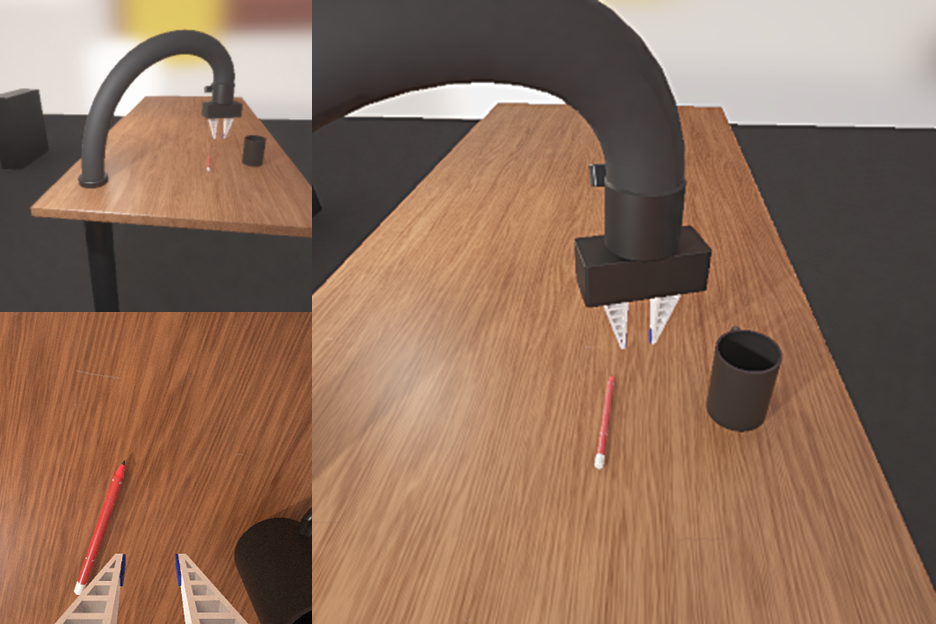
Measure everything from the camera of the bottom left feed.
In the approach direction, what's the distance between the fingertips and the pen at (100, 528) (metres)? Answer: It's 0.072 m.
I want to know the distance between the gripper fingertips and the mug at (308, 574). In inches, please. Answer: 3.9 in from the fingertips.
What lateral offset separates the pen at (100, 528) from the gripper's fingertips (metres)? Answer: About 0.041 m left.
